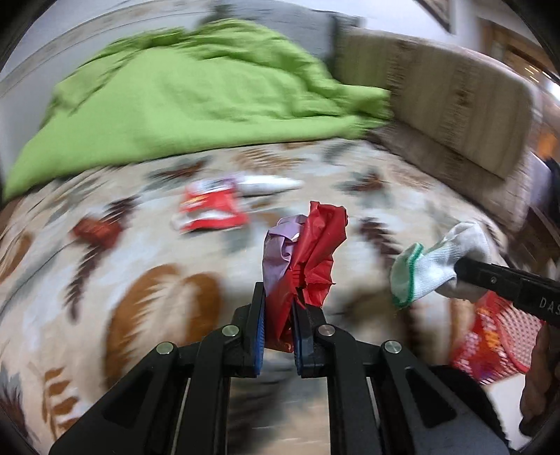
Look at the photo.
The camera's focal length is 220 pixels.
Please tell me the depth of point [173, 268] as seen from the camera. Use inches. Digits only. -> 8.2
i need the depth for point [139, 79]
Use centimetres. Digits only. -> 36.7
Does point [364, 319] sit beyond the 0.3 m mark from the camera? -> Nope.
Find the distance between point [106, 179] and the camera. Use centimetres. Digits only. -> 33.8
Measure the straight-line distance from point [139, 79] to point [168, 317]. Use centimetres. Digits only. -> 58.8
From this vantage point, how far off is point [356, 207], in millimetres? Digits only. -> 327
